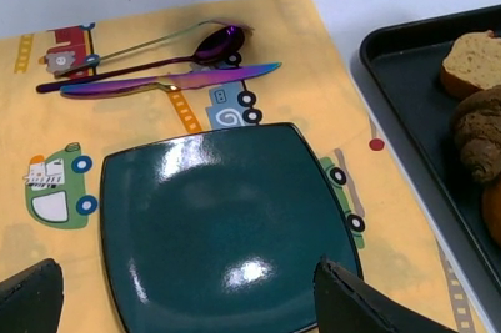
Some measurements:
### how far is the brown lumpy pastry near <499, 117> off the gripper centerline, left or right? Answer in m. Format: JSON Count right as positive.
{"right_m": 0.235}

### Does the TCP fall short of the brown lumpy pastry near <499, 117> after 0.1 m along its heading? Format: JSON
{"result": true}

